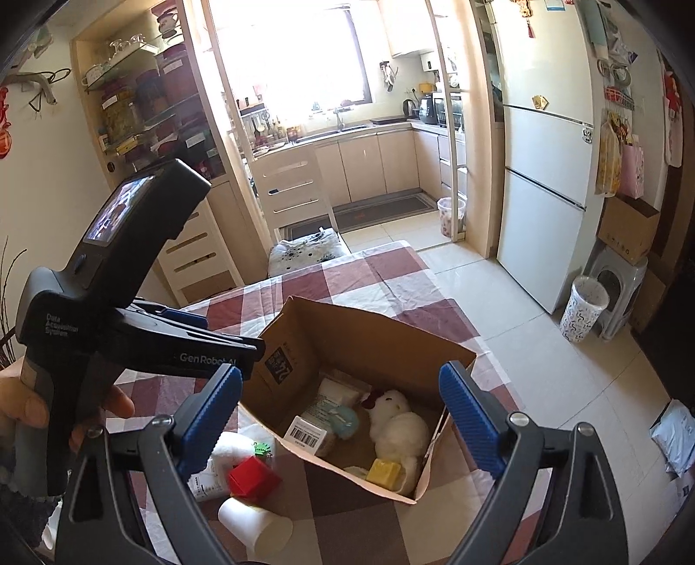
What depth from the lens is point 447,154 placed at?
1808mm

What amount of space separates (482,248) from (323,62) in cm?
243.8

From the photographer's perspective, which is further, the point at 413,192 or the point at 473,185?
the point at 413,192

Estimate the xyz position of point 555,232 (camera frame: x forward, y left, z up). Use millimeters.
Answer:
(964, -1040, 279)

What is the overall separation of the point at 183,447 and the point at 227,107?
1.515 metres

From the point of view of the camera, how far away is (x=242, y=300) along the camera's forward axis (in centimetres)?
62.3

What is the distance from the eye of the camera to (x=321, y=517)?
0.250 metres

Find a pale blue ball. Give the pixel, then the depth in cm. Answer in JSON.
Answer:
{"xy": [345, 420], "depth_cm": 32.6}

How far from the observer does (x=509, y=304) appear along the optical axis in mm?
1310

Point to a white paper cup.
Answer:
(254, 528)

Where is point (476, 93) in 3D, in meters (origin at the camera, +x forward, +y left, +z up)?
(1.034, -0.746, 1.085)

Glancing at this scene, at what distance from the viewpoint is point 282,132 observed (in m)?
2.400

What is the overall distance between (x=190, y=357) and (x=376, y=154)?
2614 mm

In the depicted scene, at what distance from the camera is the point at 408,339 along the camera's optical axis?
27.1cm

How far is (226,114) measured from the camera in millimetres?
1063

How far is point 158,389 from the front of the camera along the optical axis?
45.3 centimetres

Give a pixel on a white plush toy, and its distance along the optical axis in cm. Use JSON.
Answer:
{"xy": [398, 424], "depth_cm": 26.8}

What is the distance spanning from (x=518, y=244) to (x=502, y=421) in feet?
5.236

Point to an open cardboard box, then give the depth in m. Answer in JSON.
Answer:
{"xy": [374, 330], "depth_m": 0.294}

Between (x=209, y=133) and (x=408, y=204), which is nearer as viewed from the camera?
(x=209, y=133)

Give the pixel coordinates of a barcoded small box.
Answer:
(306, 435)

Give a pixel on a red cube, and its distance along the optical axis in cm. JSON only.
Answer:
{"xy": [254, 477], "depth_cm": 26.4}

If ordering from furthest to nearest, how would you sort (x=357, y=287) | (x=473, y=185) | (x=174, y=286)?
(x=473, y=185) > (x=174, y=286) > (x=357, y=287)
